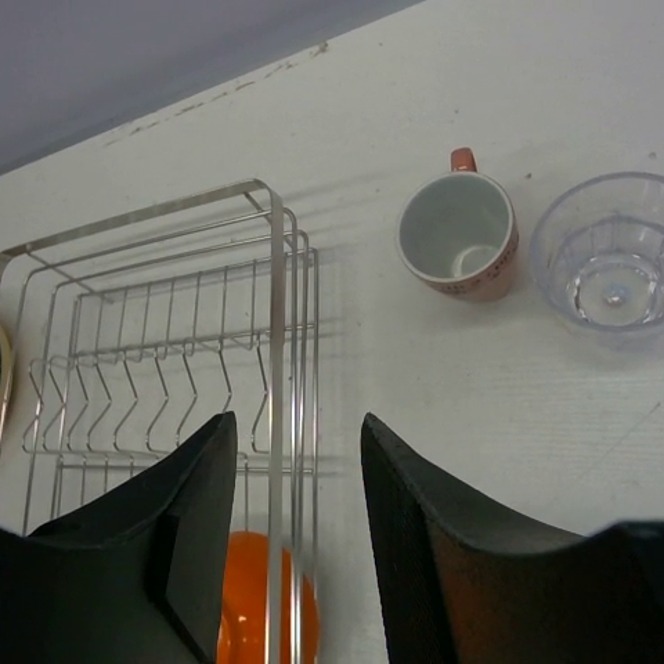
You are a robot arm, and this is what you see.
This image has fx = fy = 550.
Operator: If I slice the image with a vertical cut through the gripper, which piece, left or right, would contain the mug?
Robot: right
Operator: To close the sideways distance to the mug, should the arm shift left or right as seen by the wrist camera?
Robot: right
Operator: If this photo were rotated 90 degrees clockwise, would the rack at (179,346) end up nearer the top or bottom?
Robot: top
